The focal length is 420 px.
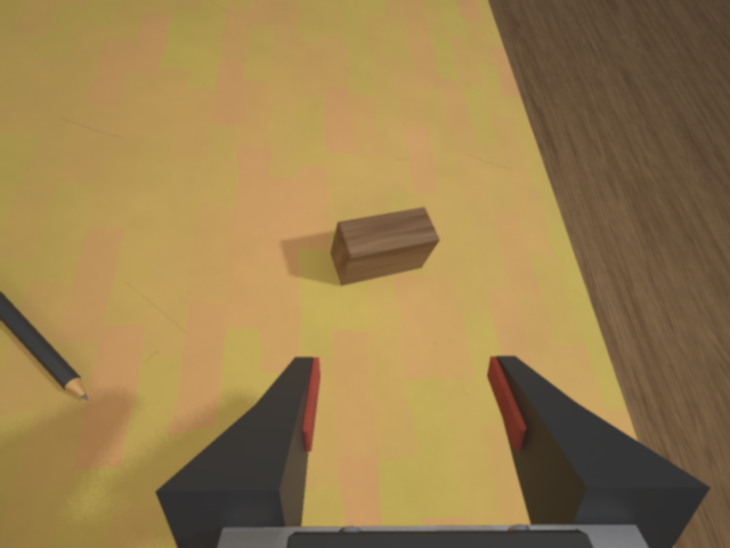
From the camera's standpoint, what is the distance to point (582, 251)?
4.747 feet

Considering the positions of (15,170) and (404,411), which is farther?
(15,170)

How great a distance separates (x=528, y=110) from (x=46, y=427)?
1916 millimetres

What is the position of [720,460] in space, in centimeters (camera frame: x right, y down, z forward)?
(100.5, 52.8, 118.7)

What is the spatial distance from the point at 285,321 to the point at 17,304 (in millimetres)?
139

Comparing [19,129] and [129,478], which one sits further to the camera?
[19,129]

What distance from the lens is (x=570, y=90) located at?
187.1cm

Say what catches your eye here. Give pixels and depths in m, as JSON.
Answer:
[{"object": "block", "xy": [382, 244], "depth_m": 0.237}]

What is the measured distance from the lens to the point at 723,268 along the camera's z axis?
5.058ft

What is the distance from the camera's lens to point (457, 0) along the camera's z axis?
44.0 cm

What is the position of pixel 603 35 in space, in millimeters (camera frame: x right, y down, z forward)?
(1224, -1219, 2149)

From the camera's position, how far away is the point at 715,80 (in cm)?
216.0

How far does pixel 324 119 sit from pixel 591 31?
2.45 m

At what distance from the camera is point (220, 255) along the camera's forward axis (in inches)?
10.04

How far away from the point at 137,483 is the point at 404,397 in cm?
13.7

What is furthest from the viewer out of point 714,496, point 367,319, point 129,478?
point 714,496

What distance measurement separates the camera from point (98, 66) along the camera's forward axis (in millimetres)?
304

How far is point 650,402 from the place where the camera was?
1229mm
